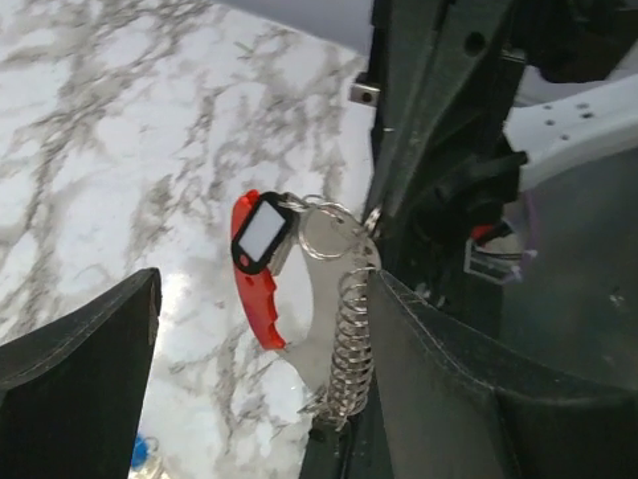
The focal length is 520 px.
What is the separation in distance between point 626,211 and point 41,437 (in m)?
0.738

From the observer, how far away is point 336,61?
2.258ft

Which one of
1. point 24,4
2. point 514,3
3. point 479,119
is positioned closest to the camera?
point 514,3

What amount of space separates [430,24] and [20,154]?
454mm

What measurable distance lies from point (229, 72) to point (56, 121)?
213 mm

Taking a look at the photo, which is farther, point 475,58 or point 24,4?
point 24,4

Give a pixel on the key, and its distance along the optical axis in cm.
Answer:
(147, 466), 39.6 cm

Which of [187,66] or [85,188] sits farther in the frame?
[187,66]

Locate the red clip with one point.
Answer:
(258, 283)

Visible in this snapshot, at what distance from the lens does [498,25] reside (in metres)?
0.198

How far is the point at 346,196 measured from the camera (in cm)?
57.8

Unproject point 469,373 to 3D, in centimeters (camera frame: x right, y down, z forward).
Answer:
(2.2, 2.0, 7.8)

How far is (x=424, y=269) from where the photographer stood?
54.6 centimetres

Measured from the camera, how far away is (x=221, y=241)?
510mm

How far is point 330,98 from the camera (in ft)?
2.129

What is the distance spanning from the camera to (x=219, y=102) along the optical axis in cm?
60.0

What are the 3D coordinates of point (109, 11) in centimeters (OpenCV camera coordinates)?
(-26.8, -29.2, 63.0)

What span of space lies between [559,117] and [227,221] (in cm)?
32.0

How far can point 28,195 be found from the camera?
1.574 ft

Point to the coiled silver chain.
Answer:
(352, 344)
